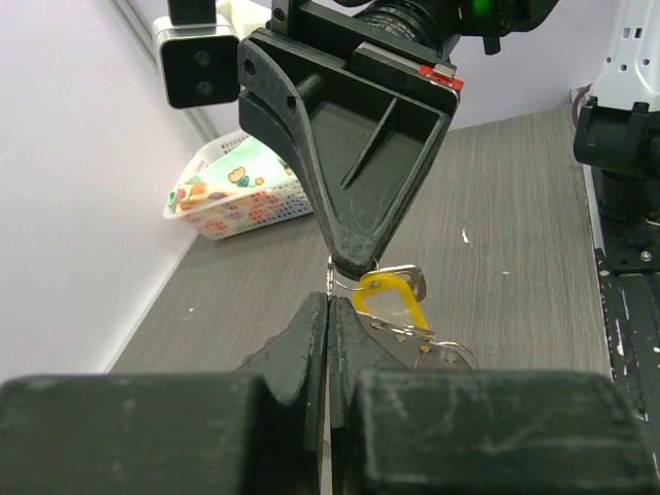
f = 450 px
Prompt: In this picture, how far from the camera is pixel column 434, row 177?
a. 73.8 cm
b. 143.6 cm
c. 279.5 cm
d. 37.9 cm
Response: a

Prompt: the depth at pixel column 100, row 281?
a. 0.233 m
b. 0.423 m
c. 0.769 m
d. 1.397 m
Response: c

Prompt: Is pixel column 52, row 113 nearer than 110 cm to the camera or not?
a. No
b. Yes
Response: b

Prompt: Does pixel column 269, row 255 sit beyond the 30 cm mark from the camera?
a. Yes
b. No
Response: a

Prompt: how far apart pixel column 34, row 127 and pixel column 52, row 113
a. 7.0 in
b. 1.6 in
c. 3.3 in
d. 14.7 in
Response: b

